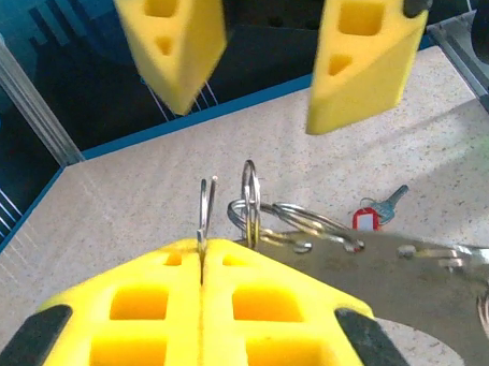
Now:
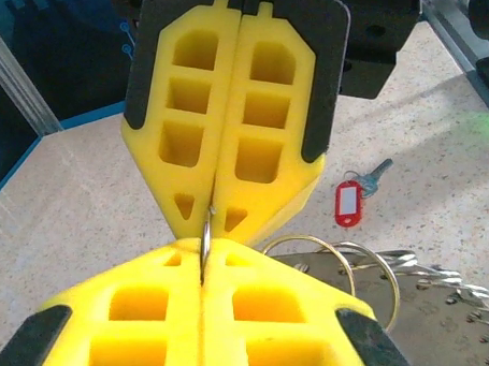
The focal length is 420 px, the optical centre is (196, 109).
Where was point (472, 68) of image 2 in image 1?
[485, 92]
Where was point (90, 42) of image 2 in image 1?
[110, 74]
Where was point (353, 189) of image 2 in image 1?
[369, 216]
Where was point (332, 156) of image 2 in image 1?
[348, 183]
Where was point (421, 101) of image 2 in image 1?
[435, 126]
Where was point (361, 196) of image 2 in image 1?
[378, 223]
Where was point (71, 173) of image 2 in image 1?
[93, 203]
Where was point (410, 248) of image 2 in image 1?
hidden
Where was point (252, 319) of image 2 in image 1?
on the gripper
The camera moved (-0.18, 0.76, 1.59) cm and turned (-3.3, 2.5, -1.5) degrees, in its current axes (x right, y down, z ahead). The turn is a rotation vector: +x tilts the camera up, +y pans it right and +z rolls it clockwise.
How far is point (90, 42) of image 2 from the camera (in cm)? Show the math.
Same point in image 1: (110, 74)
Lens distortion: small
With the camera's turn undone = (110, 74) rotated by (3.3, -2.5, 1.5) degrees = (91, 46)
Shift in y = 46 - 42 = 4 px, too small to triangulate
Depth by eye ≈ 77.5 cm
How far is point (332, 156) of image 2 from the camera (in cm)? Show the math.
Same point in image 1: (348, 183)
Lens distortion: small
With the camera's turn undone = (348, 183) rotated by (3.3, -2.5, 1.5) degrees = (325, 161)
Shift in x = 325 - 332 = -7 px, too small to triangulate
Depth by eye ≈ 42.6 cm
